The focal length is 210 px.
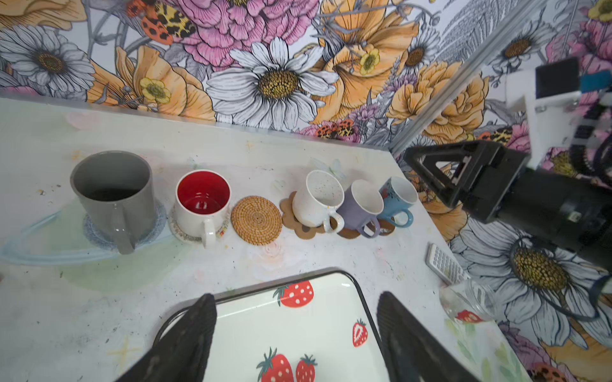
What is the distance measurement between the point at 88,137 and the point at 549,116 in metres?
0.674

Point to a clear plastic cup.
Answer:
(470, 301)

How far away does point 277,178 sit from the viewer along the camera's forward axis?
0.550 meters

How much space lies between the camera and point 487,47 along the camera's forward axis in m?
0.631

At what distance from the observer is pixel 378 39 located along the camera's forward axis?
545 mm

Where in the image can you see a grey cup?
(114, 195)

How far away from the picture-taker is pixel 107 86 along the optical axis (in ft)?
1.539

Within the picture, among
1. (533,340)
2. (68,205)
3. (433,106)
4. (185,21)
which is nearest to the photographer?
(68,205)

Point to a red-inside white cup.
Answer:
(202, 201)

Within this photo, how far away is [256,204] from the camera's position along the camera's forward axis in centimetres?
47.7

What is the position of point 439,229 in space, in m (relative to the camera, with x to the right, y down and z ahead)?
(0.499, 0.152, 0.758)

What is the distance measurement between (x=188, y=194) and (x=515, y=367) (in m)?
0.805

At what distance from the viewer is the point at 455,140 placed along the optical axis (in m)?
0.723

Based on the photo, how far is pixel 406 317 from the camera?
0.250 feet

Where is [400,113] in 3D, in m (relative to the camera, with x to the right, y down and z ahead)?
(0.371, -0.239, 0.777)

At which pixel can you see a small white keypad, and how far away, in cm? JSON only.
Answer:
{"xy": [444, 264], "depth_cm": 58.6}

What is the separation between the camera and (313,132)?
2.423ft

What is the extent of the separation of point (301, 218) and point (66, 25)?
1.778 feet

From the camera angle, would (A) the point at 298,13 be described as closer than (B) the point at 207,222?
No

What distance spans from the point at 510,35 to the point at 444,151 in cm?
67.1

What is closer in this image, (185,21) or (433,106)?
(185,21)
